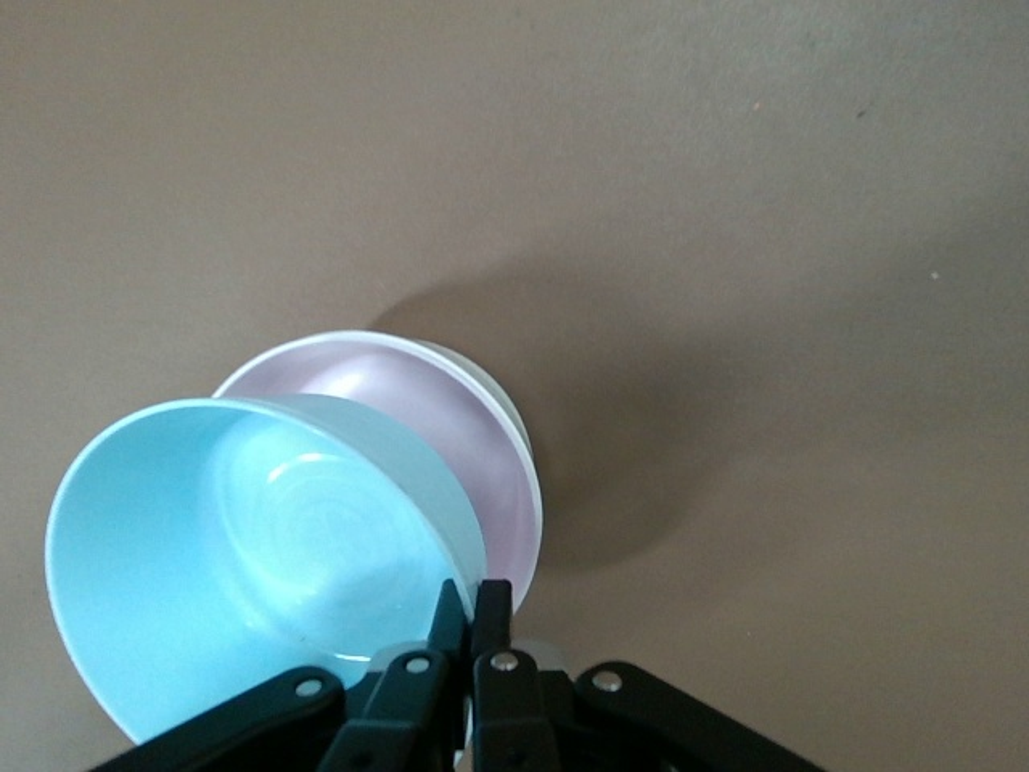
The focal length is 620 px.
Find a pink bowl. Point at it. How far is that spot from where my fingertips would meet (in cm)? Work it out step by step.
Where the fingertips would meet: pixel (477, 615), depth ≈ 16.4 cm
Pink bowl: pixel (415, 381), depth ≈ 22.7 cm
Forward = object depth − fingertip depth = 22.7 − 16.4 = 6.3 cm
Right of the fingertips ≈ -2.7 cm
Down from the fingertips ≈ -6.2 cm
Total distance = √(forward² + right² + down²) = √(6.3² + (-2.7)² + (-6.2)²) = 9.2 cm
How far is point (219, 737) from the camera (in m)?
0.097
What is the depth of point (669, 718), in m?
0.099
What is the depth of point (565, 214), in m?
0.216
